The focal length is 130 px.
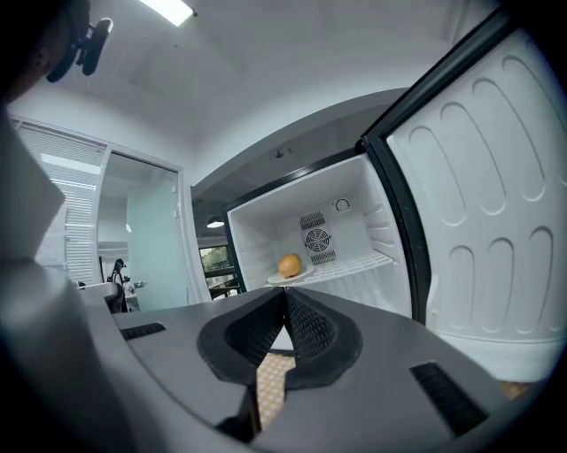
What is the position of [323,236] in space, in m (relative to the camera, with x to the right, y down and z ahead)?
(0.140, 0.048, 0.468)

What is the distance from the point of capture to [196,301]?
1.239 meters

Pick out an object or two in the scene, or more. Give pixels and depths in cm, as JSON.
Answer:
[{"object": "orange", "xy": [291, 264], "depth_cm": 38.6}]

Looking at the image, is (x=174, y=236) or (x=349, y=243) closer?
(x=349, y=243)

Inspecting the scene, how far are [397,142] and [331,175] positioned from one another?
157 mm

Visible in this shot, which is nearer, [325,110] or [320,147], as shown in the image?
[325,110]

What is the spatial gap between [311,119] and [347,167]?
1.245 metres

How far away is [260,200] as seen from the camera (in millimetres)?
342

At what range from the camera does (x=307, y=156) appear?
325.3 centimetres

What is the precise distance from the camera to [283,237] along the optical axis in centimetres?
53.7

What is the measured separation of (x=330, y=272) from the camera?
336 millimetres

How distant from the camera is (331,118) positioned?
1.123m

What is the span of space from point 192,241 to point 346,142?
3.783 m

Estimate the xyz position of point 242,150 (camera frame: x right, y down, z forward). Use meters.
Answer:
(-0.466, -0.801, 1.330)

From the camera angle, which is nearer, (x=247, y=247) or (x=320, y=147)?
(x=247, y=247)

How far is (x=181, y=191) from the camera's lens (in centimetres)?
144.1

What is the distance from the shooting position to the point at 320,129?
2446mm

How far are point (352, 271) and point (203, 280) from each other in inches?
64.77
